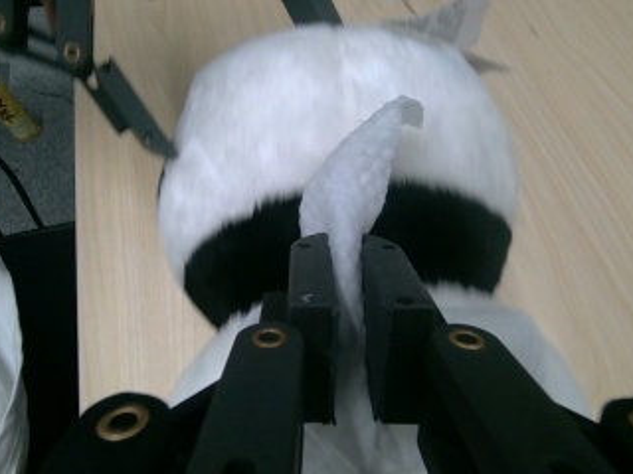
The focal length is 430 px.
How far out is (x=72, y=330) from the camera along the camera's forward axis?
0.36m

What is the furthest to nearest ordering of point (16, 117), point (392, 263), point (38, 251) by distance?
point (16, 117), point (38, 251), point (392, 263)

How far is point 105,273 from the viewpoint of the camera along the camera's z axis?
0.23 metres

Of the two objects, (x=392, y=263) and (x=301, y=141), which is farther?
(x=301, y=141)

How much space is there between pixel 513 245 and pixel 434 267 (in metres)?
0.15

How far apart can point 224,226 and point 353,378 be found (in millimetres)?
72

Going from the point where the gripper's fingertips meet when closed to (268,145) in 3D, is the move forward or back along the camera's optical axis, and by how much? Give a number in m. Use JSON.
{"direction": "forward", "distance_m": 0.025}

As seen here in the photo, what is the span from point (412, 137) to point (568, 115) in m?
0.23

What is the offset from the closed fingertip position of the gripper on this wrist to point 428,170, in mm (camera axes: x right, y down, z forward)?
(27, -25, 7)

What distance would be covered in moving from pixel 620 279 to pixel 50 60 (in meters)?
0.28

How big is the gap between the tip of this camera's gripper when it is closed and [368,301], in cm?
2.5

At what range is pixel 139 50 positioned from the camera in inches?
12.49

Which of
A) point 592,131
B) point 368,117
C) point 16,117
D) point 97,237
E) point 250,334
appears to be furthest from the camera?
point 16,117

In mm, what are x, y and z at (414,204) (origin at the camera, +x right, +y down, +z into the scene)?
(27, -9, 119)

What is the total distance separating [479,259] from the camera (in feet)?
0.41

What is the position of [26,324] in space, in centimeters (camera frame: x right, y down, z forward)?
(-24.7, 7.5, 35.5)

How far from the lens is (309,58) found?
0.14m

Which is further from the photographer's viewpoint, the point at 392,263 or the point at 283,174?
the point at 283,174

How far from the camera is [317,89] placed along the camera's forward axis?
13.7 centimetres

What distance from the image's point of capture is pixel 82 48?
14.2cm

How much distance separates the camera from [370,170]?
0.11 meters

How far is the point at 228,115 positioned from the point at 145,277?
5.06 inches

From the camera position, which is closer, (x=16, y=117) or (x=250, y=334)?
(x=250, y=334)

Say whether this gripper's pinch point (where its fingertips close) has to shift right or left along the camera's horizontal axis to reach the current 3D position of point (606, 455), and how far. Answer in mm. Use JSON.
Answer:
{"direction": "right", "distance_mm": 32}

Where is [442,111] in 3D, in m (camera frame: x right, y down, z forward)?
(0.040, -0.040, 0.139)

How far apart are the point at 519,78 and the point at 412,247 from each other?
24.6cm

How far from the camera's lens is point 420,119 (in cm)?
13.2
